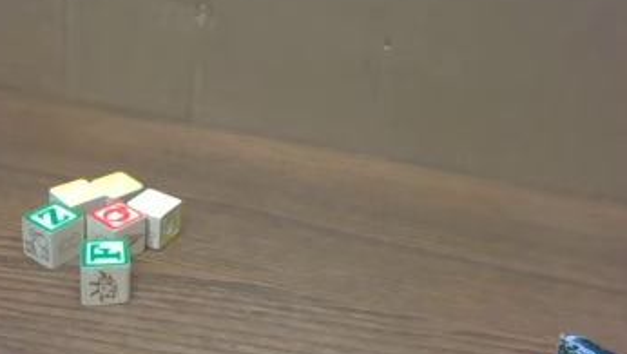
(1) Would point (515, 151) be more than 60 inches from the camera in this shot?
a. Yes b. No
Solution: b.
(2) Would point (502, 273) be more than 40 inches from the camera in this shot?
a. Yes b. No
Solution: b.
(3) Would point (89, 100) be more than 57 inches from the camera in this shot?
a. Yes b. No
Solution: b.
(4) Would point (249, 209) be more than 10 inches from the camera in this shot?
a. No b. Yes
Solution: b.
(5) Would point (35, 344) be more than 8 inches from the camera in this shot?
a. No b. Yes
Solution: b.
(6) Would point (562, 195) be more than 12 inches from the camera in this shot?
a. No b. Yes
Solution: b.
